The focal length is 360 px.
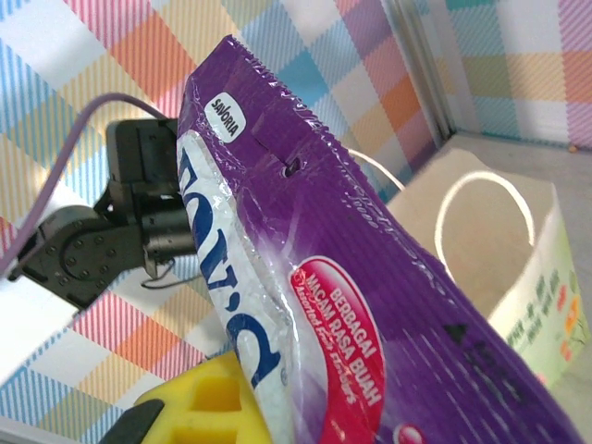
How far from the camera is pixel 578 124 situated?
590mm

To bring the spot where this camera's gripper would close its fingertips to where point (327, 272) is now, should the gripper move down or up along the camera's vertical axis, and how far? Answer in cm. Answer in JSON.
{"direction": "up", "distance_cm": 2.7}

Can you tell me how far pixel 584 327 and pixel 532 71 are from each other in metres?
0.41

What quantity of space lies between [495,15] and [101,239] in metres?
0.64

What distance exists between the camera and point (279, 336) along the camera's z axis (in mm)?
63

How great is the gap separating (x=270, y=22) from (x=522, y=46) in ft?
1.31

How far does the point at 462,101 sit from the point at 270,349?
818 mm

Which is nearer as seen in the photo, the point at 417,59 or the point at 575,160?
the point at 575,160

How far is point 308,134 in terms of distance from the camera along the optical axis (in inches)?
3.11

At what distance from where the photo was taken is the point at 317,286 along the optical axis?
0.06 m

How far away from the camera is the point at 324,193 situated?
6.9cm

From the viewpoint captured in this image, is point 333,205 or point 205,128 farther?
point 205,128

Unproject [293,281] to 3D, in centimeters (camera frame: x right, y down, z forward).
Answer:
(0.0, 1.0, 6.5)

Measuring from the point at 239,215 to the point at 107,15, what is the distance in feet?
1.79

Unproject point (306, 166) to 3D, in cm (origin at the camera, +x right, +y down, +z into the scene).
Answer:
(0.3, -1.2, 7.5)

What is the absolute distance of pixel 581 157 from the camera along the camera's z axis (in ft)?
1.94

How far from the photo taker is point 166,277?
2.102 feet

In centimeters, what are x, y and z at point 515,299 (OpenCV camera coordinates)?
(15.8, 5.4, 25.5)

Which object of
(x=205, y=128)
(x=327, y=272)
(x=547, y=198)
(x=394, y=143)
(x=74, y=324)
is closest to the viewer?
(x=327, y=272)

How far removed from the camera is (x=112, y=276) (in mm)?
277

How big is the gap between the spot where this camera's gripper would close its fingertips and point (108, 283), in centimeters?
23.3

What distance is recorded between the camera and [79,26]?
1.552 feet

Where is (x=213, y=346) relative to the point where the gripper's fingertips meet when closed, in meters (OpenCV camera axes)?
(-0.163, 0.218, 0.653)

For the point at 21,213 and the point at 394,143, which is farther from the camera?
the point at 394,143

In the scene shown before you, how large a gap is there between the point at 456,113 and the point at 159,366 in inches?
31.75

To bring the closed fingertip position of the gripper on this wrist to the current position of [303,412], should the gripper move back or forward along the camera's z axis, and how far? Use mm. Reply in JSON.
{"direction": "back", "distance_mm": 37}

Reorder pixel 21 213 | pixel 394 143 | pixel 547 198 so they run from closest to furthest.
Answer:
pixel 547 198, pixel 21 213, pixel 394 143
